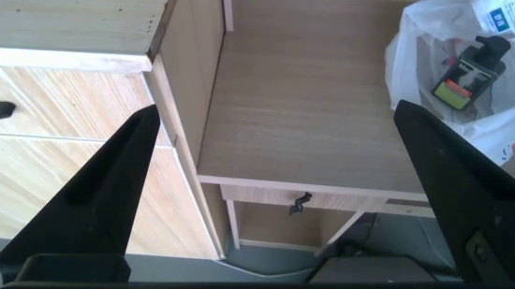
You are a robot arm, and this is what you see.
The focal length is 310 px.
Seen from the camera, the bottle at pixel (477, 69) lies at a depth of 0.459 m.
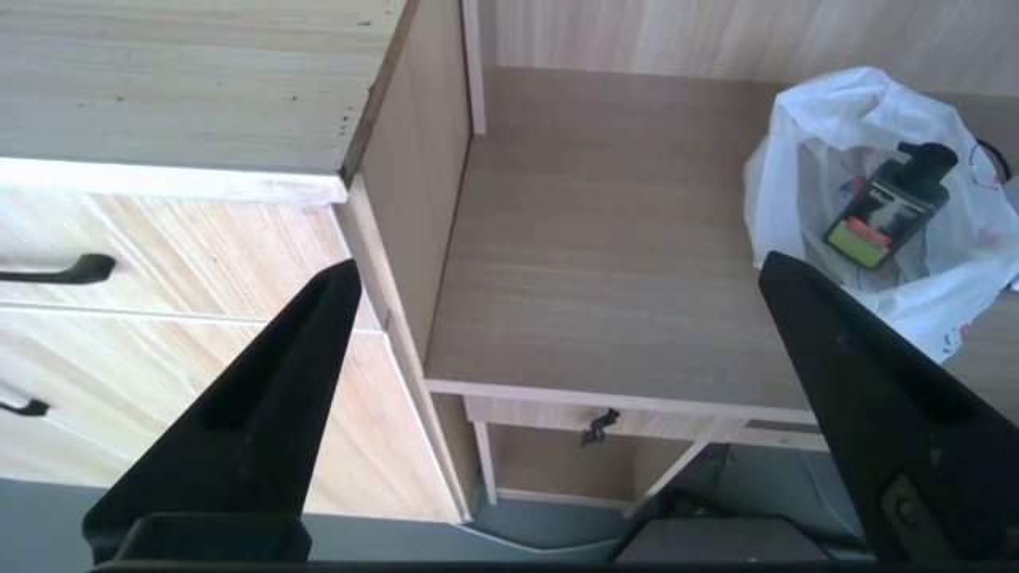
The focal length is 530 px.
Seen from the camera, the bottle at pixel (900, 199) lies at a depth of 0.460 m.
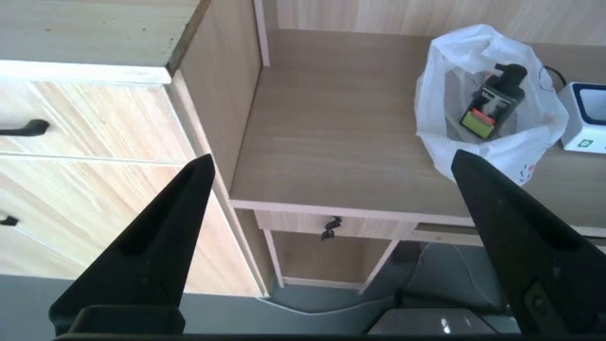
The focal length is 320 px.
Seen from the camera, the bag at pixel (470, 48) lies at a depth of 0.569 m.
